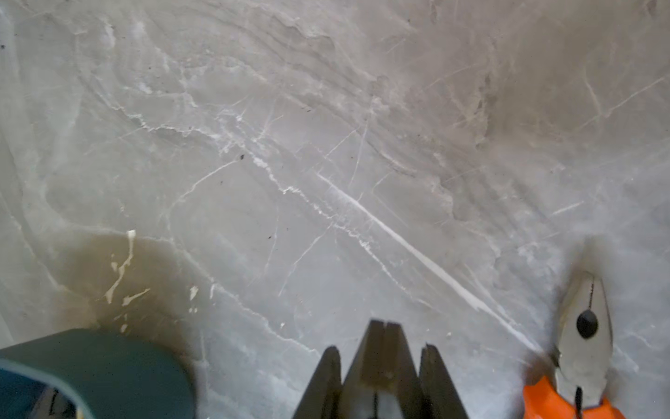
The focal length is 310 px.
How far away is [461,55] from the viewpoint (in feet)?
0.547

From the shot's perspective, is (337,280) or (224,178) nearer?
(337,280)

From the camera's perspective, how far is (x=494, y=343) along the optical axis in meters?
0.169

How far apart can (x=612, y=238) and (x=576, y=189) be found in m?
0.028

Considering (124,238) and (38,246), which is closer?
(124,238)

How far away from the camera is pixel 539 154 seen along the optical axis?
0.506 ft

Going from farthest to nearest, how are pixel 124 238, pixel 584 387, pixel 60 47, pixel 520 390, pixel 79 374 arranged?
pixel 60 47 > pixel 124 238 > pixel 79 374 > pixel 520 390 > pixel 584 387

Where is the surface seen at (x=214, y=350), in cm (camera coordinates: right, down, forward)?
(-8.3, 9.2, 24.3)

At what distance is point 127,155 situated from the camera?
267mm

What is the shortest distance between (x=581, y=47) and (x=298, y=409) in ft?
0.638

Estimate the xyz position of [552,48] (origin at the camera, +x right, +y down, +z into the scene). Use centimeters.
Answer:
(11.6, -8.0, 14.9)

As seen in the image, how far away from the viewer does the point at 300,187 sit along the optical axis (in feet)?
0.689

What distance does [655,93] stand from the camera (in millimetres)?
133

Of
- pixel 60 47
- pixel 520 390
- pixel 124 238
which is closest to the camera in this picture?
pixel 520 390

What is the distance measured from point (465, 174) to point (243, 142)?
0.494ft

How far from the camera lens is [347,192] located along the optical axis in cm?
19.7

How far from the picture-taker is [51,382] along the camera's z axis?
204 millimetres

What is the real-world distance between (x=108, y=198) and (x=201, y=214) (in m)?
0.092

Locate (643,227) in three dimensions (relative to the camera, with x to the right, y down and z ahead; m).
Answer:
(0.153, 0.008, 0.138)

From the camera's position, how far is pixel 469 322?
173 millimetres

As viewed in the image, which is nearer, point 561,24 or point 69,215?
point 561,24

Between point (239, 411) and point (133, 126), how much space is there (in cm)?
21.4

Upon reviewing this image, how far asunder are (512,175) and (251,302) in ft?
0.606
